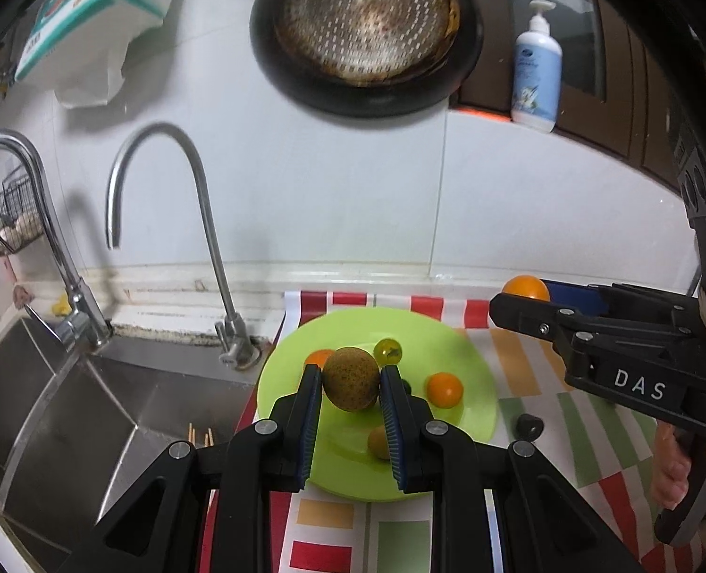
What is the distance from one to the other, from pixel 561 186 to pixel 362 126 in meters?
0.25

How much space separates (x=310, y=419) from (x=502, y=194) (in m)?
0.32

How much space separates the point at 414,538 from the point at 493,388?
154 mm

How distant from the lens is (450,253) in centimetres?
34.2

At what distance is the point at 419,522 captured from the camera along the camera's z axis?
155 mm

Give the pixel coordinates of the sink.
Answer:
(95, 404)

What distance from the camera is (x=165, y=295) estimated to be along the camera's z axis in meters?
0.37

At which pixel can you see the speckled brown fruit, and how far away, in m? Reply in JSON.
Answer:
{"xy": [352, 379], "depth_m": 0.118}

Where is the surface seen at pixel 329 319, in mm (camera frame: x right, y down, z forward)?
(-26, 37, 324)

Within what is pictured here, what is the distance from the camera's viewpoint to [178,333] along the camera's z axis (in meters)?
0.34

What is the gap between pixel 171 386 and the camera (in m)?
0.28

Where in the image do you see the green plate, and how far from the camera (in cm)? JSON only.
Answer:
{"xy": [467, 380], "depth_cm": 25.6}

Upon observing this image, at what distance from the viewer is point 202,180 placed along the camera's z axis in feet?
0.67

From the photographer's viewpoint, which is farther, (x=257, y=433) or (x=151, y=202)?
(x=151, y=202)

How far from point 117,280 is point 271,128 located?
0.36 m

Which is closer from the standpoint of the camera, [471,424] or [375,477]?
[375,477]

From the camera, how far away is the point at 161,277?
36.3 centimetres

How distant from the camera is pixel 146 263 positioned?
36.3cm

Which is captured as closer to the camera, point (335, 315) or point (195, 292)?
point (335, 315)

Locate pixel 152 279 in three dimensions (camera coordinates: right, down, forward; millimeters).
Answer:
(-303, -14, 365)
